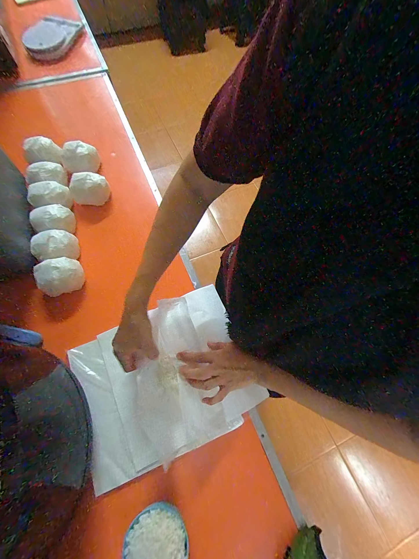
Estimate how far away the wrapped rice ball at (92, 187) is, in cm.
57.0
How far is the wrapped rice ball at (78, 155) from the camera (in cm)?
59.9
